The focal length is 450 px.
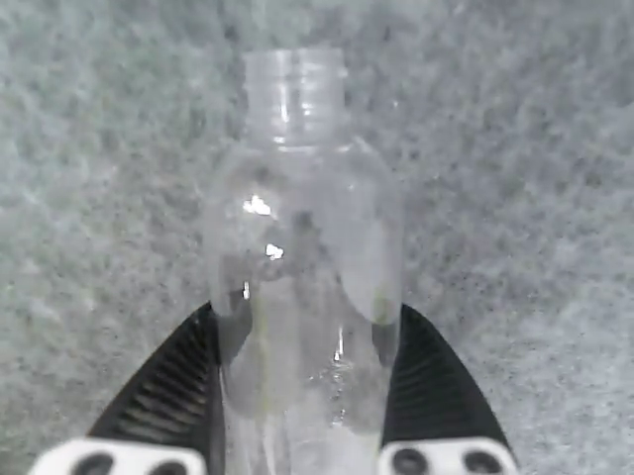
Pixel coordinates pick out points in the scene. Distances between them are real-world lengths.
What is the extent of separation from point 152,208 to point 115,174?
1.2 centimetres

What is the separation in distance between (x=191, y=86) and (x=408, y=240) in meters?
0.07

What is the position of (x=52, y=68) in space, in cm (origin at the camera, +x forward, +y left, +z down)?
(10.2, 6.3, -3.9)

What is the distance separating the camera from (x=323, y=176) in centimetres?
10.8

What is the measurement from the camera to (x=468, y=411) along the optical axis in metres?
0.09

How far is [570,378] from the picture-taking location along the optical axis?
0.14 m

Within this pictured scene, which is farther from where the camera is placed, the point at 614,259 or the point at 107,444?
the point at 614,259

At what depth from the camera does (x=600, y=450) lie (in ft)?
0.51

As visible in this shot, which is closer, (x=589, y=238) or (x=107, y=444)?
(x=107, y=444)

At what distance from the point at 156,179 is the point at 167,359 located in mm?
45

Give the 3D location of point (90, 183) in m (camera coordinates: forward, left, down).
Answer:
(0.113, 0.059, -0.014)

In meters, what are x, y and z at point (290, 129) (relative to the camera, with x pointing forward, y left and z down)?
(0.103, 0.008, -0.025)

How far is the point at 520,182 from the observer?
119 mm

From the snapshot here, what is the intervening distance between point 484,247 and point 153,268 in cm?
9.2

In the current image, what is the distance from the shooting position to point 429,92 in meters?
0.11

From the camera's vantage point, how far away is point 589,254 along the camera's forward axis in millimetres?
128

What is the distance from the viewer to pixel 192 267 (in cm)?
12.2

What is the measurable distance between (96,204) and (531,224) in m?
0.12

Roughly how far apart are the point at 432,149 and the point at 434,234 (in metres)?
0.02

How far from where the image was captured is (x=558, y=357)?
14.1cm

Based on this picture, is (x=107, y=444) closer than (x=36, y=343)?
Yes
